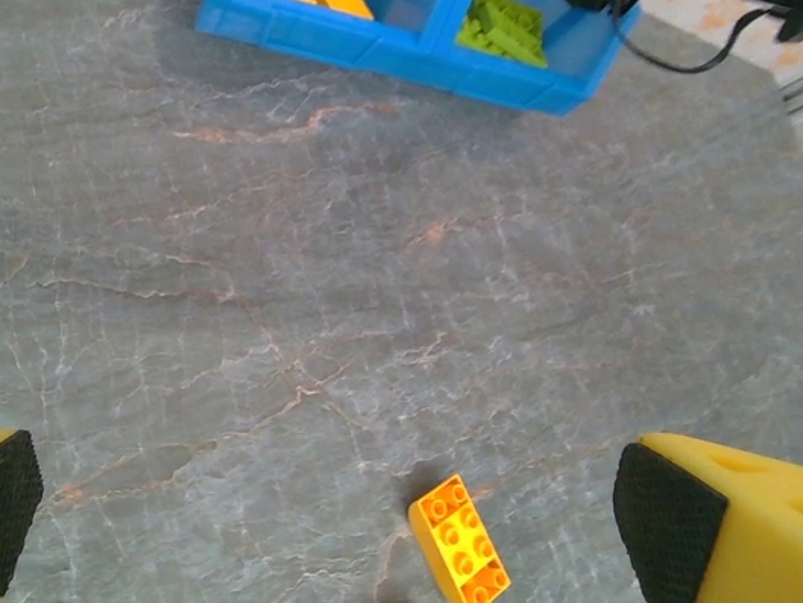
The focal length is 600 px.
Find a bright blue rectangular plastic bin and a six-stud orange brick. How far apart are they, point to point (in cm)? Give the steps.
Bright blue rectangular plastic bin: at (343, 34), depth ~ 37.5 cm
Six-stud orange brick: at (457, 561), depth ~ 31.1 cm
Offset in the image plane ~ 30.3 cm
Depth offset = 37.5 - 31.1 = 6.4 cm
Distance = sqrt(offset in the image plane**2 + depth offset**2) = sqrt(30.3**2 + 6.4**2) = 31.0 cm
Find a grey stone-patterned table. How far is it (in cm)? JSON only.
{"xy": [146, 254], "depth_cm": 32.2}
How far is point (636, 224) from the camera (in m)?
0.523
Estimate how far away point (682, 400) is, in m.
0.465
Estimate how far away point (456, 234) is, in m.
0.425
